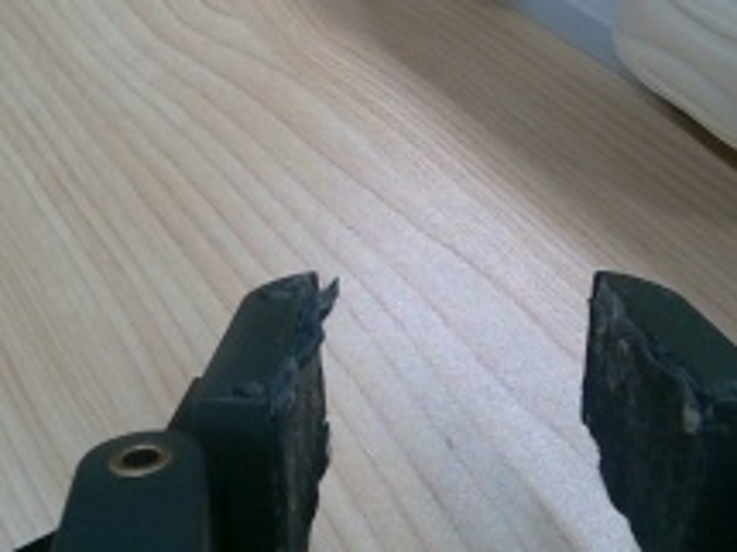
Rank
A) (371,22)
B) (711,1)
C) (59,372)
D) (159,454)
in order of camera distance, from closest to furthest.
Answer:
(159,454), (711,1), (59,372), (371,22)

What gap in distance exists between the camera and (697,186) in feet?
0.571

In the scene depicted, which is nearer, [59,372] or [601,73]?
[59,372]

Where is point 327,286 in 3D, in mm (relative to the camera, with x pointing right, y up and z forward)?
(-9, -3, 174)

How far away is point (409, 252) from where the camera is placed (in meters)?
0.178

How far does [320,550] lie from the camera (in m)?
0.145

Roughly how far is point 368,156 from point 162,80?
0.072 metres

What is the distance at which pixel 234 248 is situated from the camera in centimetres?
18.7

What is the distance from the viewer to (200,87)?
0.220m

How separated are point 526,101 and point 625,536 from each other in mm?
113

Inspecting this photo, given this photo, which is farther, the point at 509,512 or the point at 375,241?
the point at 375,241

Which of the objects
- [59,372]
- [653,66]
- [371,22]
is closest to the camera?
[653,66]

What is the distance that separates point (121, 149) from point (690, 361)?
176mm

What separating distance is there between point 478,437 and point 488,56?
0.110m

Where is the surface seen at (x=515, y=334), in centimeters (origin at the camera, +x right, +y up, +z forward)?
(3.2, -1.3, 16.2)

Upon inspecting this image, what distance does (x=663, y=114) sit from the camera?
187 millimetres

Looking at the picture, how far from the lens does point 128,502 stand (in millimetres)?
64

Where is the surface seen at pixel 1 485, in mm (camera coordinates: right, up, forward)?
(-80, -46, 164)

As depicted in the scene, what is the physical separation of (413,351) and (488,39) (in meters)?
0.098

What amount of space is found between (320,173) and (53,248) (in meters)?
0.072

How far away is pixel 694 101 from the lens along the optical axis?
0.489ft

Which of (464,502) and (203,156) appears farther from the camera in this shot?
(203,156)

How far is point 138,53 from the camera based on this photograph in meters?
0.232
